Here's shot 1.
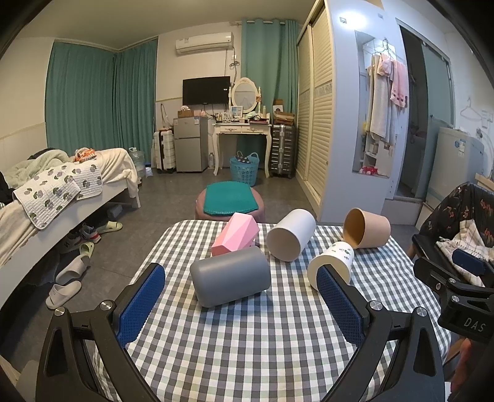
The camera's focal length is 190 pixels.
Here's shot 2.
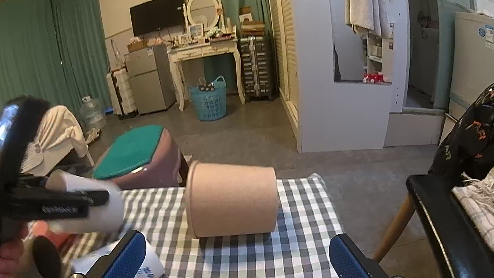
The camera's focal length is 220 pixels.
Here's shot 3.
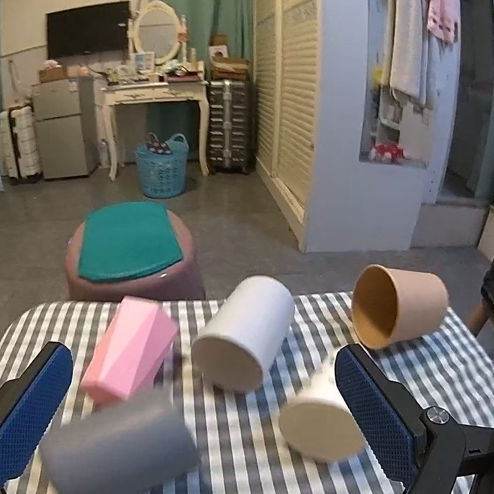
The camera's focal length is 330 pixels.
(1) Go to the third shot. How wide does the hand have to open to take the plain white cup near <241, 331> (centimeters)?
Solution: Looks like 6 cm.
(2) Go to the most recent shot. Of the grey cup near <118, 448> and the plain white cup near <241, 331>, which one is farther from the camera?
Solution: The plain white cup is further.
